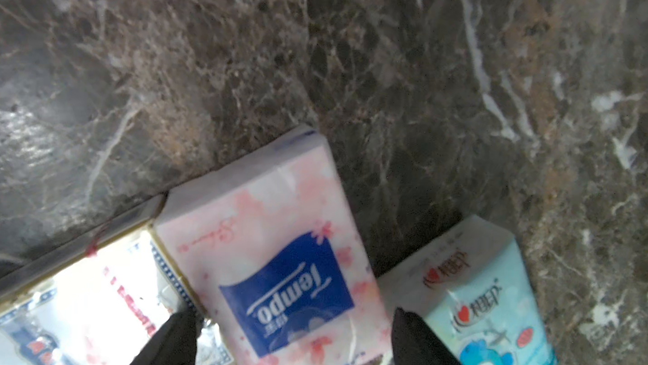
- If you walked around to the far side and faced the camera, would the teal pack at (460, 282) be on your right or left relative to the white-and-pink pack at (257, 233)?
A) left
B) right
- A)
- Is a rightward move in the image the correct choice for getting from the white-and-pink pack at (257, 233) to the teal pack at (460, 282)?
A) no
B) yes
- B)
